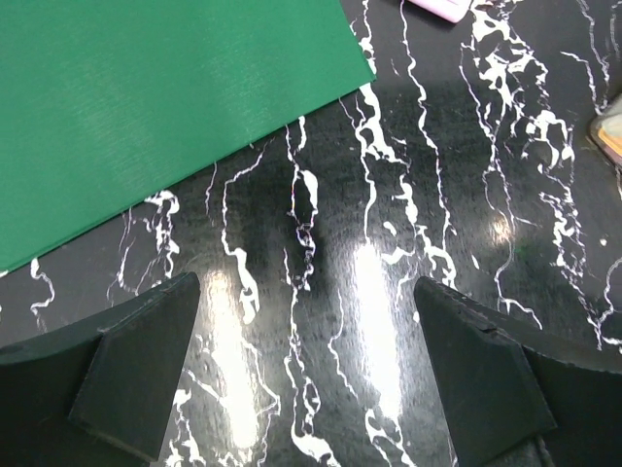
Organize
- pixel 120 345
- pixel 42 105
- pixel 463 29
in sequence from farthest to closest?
pixel 463 29 > pixel 42 105 > pixel 120 345

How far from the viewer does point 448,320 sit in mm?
116

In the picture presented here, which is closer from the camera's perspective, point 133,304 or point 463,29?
point 133,304

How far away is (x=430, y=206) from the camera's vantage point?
277mm

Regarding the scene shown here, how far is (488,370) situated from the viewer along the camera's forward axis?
9.0cm

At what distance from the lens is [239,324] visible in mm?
270

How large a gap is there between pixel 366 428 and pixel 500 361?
0.224 metres

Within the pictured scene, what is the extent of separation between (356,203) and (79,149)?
0.193m

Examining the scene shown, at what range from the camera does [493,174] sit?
279 mm

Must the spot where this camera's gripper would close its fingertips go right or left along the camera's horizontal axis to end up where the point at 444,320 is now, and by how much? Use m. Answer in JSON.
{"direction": "right", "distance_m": 0.044}

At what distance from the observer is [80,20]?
24.4 centimetres

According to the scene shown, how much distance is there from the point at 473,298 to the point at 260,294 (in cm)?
15.7

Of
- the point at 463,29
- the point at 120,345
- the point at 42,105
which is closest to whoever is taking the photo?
the point at 120,345

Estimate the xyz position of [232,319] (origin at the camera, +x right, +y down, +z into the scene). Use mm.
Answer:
(-57, 59, 270)

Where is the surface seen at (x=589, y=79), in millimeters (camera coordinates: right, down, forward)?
(208, -118, 281)

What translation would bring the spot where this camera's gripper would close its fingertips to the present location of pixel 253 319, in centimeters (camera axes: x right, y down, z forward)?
(-4.0, 4.0, 12.2)

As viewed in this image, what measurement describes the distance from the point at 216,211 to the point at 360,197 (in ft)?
0.337

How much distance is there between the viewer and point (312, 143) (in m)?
0.270

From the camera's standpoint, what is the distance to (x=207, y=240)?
0.267 metres

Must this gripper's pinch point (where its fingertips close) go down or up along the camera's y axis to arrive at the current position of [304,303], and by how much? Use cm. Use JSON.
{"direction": "down", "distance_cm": 2.8}

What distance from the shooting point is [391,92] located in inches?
10.72

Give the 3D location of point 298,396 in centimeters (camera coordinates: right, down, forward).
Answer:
(-1.0, 11.6, 27.5)

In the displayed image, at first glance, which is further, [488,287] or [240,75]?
[488,287]

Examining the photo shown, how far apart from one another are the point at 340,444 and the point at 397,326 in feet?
0.316

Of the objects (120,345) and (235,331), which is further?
(235,331)

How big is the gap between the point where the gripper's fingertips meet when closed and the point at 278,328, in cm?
13.3

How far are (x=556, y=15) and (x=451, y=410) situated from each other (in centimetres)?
30.6
